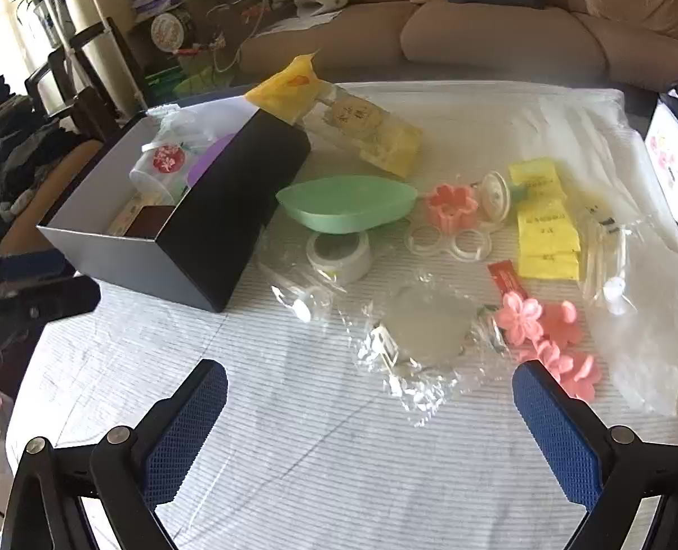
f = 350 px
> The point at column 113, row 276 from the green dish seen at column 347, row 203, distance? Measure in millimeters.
About 320 mm.
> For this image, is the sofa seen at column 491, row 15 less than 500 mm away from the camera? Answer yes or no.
No.
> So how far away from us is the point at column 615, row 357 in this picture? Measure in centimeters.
About 20.4 cm.
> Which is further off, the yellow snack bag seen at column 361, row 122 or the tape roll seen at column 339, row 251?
The yellow snack bag.
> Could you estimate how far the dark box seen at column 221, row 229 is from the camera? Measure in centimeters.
About 31.8 cm.
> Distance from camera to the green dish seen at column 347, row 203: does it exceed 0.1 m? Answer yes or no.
Yes.
